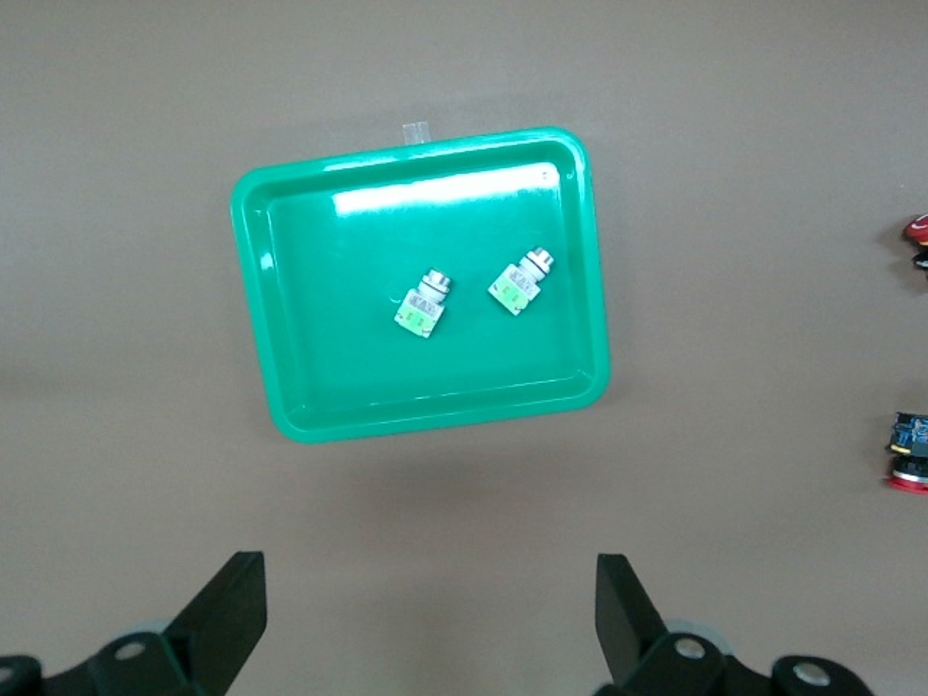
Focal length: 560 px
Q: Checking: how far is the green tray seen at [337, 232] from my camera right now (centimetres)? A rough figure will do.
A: about 54 centimetres
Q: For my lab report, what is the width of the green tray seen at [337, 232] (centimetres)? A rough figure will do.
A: about 33 centimetres
